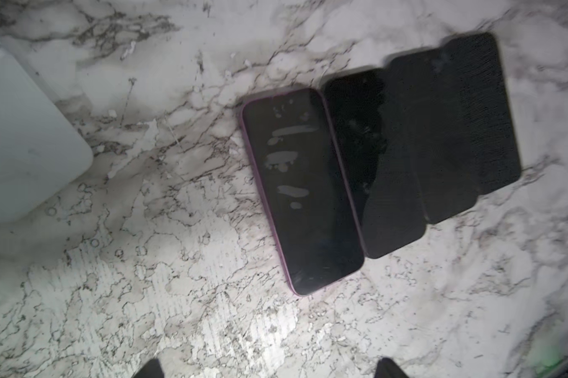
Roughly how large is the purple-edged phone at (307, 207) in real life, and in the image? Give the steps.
Actual size ≈ 14.4 cm
Edges: (277, 95), (328, 283)
Apparent size = √((328 − 277)² + (283 − 95)²) = 195 px
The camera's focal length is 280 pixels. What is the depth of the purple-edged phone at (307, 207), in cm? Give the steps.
Distance = focal length × actual size / apparent size = 280 × 14.4 / 195 = 20.7 cm
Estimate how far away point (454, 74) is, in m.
0.27
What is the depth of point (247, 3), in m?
0.22
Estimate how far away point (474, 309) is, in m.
0.28
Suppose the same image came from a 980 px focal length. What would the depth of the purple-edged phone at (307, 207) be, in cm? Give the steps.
Distance = focal length × actual size / apparent size = 980 × 14.4 / 195 = 72.4 cm
